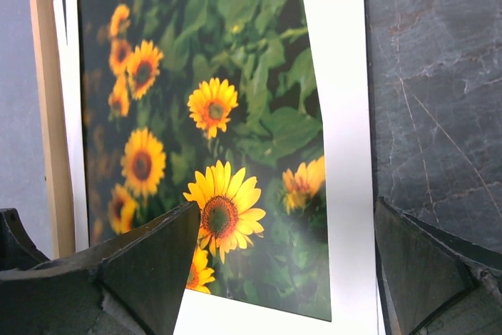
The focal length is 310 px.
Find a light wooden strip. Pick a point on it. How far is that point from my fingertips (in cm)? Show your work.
Where the fingertips would meet: pixel (286, 207), depth: about 15.0 cm
Light wooden strip: pixel (42, 53), depth: about 32.4 cm
Ahead = object depth - fingertip depth = 32.4 - 15.0 = 17.4 cm
Right of the fingertips: about -26.0 cm
Down from the fingertips: about -14.3 cm
Straight-line distance = sqrt(ahead^2 + right^2 + down^2) = sqrt(17.4^2 + (-26.0)^2 + (-14.3)^2) = 34.4 cm
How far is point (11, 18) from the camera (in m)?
0.393
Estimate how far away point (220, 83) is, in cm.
20.4
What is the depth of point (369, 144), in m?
0.153
